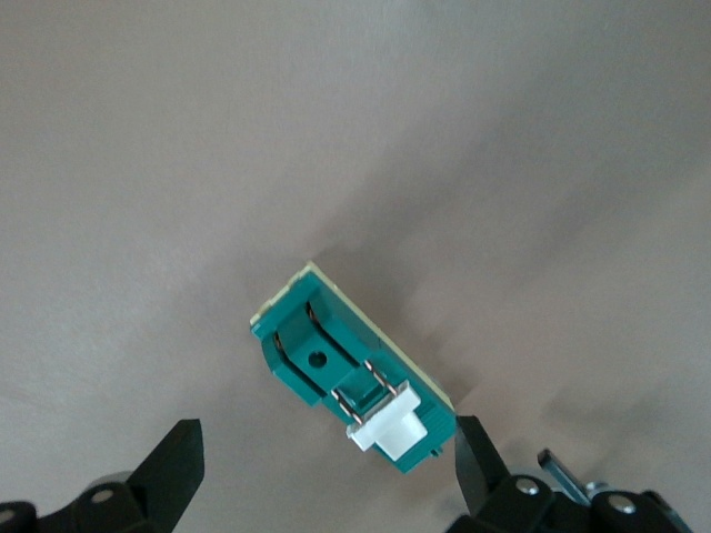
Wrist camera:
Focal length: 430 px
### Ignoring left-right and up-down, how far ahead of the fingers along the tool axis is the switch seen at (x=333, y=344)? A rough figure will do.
0.04 meters

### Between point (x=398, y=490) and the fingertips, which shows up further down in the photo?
point (x=398, y=490)

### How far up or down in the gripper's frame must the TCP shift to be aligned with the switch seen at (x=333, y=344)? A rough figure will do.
0.02 meters up

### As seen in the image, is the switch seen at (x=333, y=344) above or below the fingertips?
above

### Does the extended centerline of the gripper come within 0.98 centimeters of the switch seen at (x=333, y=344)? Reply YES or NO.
NO

